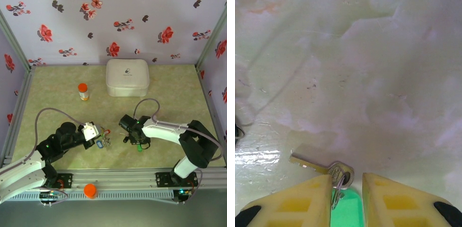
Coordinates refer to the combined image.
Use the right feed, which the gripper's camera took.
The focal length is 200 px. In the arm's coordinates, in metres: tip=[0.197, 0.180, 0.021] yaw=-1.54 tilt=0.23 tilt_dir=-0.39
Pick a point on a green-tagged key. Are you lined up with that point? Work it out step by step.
Green-tagged key: at (321, 165)
Spot straight below the gripper: (345, 169)
Gap right in the image ≈ -0.012 m
Gap up in the image ≈ 0.002 m
Image right, in the arm's axes = (cos(yaw), sin(yaw)) = (cos(-1.54), sin(-1.54)) = (0.031, -1.000)
Image up, in the arm's axes = (-sin(yaw), cos(yaw)) = (1.000, 0.031)
Move = gap right × image right + gap up × image up = -0.012 × (0.031, -1.000) + 0.002 × (1.000, 0.031) = (0.002, 0.012) m
New position = tip + move = (0.197, 0.180) + (0.002, 0.012) = (0.199, 0.192) m
Length of the move = √(0.002² + 0.012²) = 0.012 m
Lined up (within 0.02 m)? 0.012 < 0.02, so yes
